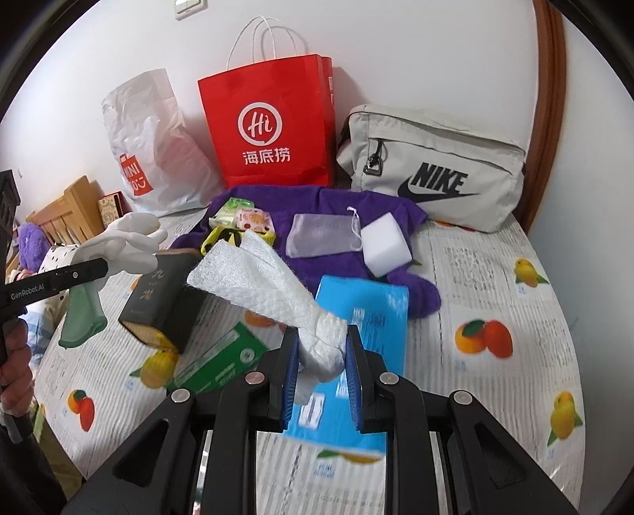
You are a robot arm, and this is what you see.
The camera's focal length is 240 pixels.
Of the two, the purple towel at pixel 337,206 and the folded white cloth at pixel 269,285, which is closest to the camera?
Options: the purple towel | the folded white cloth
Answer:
the folded white cloth
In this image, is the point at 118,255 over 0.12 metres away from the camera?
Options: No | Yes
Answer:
Yes
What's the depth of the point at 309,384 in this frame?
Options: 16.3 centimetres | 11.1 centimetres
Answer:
11.1 centimetres
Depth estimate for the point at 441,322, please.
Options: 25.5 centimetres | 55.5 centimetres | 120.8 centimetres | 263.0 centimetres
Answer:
25.5 centimetres
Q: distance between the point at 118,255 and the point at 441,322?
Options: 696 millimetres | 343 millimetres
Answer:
343 millimetres
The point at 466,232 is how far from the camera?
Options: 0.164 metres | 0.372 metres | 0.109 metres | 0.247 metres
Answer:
0.372 metres
